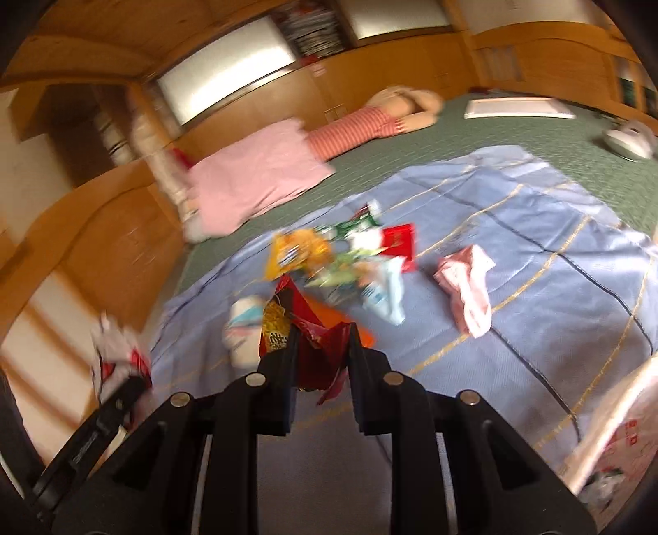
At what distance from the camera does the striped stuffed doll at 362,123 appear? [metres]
0.948
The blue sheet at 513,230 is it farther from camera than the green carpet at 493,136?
no
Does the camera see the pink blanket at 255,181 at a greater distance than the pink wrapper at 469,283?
yes
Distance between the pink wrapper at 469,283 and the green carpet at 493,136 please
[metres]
0.680
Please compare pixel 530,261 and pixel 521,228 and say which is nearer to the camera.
pixel 530,261
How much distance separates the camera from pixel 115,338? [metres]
0.180
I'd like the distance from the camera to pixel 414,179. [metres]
0.563
